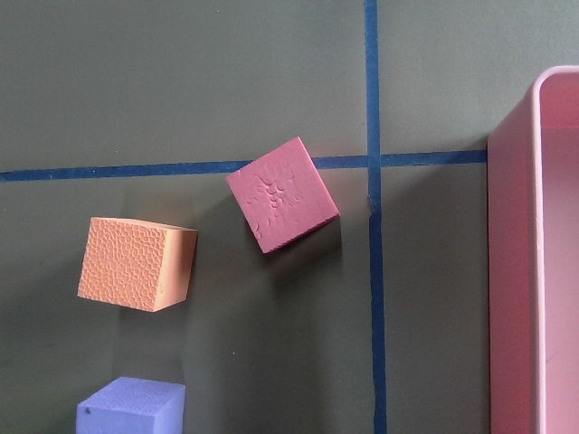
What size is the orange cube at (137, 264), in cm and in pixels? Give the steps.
Physical size ≈ 8.3 cm
Opposite edges: (84, 255), (190, 273)
Apparent size = √((190 - 84)² + (273 - 255)²) = 108 px
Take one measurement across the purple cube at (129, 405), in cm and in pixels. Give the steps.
Physical size ≈ 8.2 cm
Opposite edges: (78, 405), (184, 405)
Apparent size = 184 - 78 = 106 px
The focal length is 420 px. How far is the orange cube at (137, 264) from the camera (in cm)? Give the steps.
Distance = focal length · physical size / apparent size = 420 · 8.3 / 108 = 32.3 cm
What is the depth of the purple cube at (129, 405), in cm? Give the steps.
Distance = focal length · physical size / apparent size = 420 · 8.2 / 106 = 32.5 cm
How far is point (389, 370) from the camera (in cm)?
33.5
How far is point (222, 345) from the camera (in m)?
0.353
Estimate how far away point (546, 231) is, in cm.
32.1
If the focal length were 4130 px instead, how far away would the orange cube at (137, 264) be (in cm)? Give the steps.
Distance = focal length · physical size / apparent size = 4130 · 8.3 / 108 = 317.4 cm
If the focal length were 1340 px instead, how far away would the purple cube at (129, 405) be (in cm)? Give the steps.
Distance = focal length · physical size / apparent size = 1340 · 8.2 / 106 = 103.7 cm
